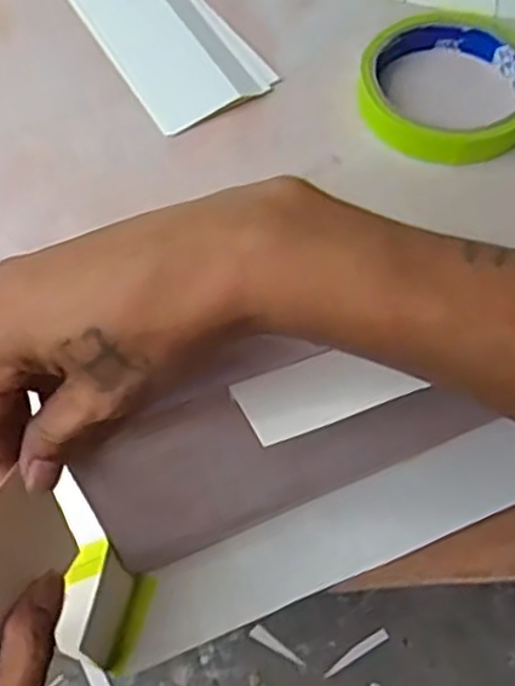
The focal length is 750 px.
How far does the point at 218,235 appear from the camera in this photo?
0.765 feet

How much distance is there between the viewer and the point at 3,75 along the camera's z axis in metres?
0.41

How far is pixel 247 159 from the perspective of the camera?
382 millimetres

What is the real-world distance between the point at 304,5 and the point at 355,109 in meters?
0.09

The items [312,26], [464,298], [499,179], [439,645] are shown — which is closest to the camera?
[464,298]

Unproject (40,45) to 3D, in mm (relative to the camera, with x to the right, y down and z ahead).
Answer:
(-122, -168, 415)

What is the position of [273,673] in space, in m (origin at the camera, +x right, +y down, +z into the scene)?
(0.012, 0.266, 0.621)

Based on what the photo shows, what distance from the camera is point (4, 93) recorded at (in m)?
0.40

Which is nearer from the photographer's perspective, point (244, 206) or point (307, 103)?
point (244, 206)

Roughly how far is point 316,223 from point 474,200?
0.17m

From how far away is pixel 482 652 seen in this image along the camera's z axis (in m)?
0.63

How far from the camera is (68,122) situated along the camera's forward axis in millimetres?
392

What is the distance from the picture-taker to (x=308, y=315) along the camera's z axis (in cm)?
23.4

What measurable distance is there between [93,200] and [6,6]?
0.516 feet

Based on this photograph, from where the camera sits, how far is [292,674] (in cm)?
62.1

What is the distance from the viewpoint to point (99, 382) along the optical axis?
0.25 meters

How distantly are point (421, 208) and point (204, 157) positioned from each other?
11.3 cm

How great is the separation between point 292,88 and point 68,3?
148 mm

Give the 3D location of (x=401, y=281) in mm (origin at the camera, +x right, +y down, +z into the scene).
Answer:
(44, -19, 234)

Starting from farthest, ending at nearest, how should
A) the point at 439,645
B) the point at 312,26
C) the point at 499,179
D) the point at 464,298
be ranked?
the point at 439,645, the point at 312,26, the point at 499,179, the point at 464,298

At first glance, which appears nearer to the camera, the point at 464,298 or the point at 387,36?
the point at 464,298

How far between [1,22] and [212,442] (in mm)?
275

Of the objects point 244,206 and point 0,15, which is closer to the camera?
point 244,206
